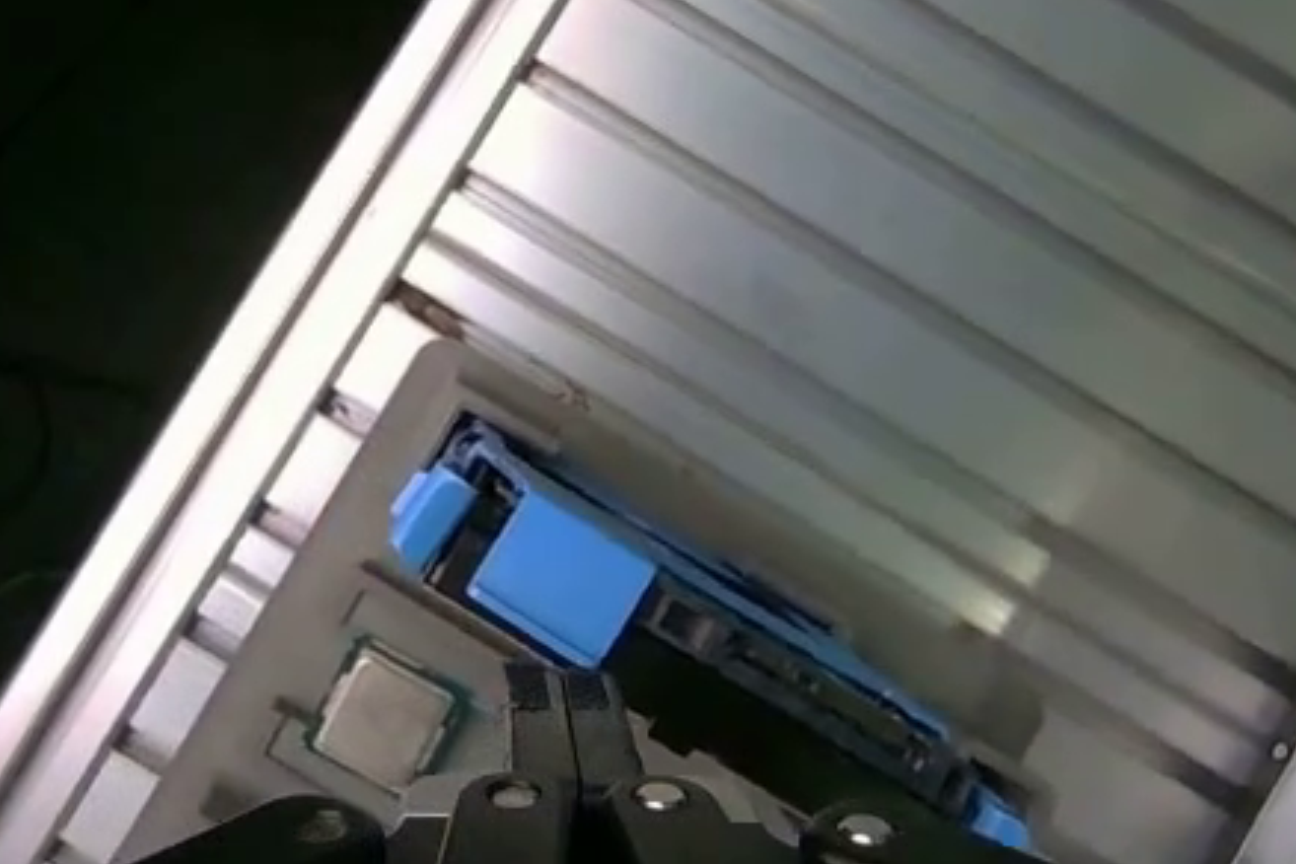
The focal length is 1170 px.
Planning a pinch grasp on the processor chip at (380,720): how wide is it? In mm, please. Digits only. 34
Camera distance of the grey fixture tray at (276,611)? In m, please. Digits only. 0.346
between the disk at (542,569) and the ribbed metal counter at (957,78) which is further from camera ribbed metal counter
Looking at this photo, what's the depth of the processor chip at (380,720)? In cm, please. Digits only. 33.3
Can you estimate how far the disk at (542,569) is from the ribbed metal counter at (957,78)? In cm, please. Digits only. 24.1
